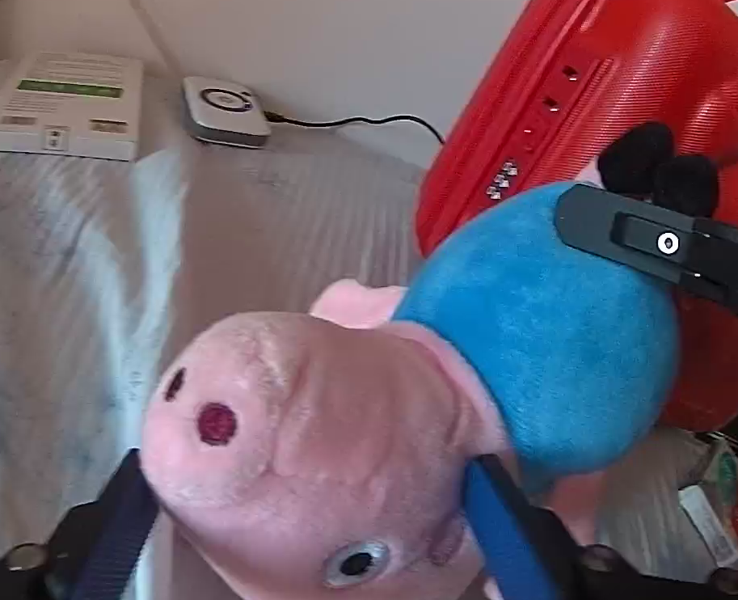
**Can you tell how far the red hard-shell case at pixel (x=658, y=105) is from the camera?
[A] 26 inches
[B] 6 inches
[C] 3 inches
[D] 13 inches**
B

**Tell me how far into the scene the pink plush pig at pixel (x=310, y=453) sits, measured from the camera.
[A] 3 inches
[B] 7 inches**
A

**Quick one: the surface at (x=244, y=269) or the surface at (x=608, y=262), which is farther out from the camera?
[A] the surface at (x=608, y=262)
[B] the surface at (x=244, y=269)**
B

